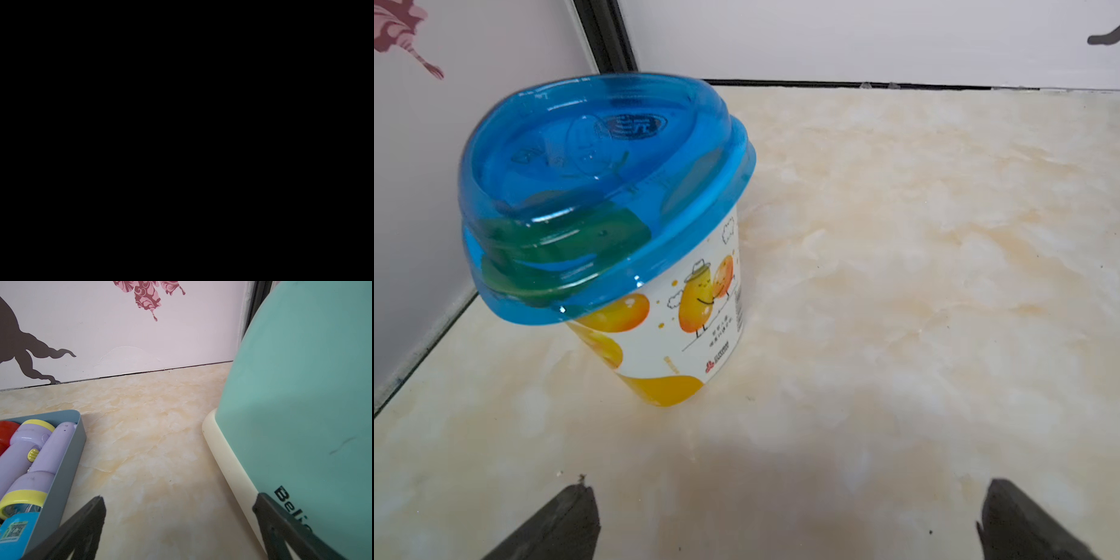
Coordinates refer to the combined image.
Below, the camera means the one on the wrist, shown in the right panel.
Shift needed to aim at the blue-lidded cup @ column 605, row 208, excluding any forward motion? -> left by 4.9 cm, up by 5.4 cm
remaining TCP advance to the blue-lidded cup @ column 605, row 208? -> 4.7 cm
